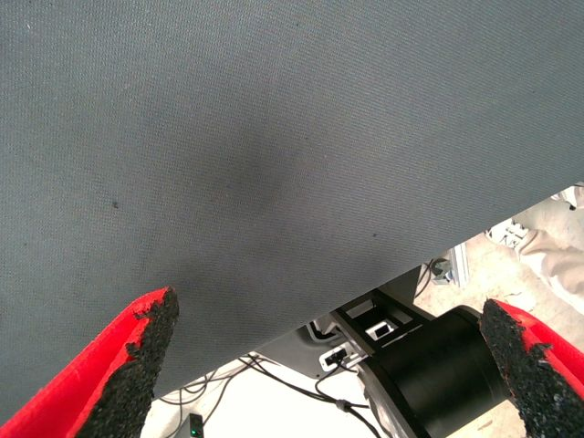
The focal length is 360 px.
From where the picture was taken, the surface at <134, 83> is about 11cm away.
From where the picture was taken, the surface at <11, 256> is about 12cm away.
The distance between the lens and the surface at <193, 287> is 14cm.
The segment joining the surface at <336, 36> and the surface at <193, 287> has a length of 11cm.
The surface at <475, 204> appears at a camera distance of 17cm.
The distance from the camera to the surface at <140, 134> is 12cm.
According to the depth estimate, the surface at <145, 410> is 8cm from the camera.
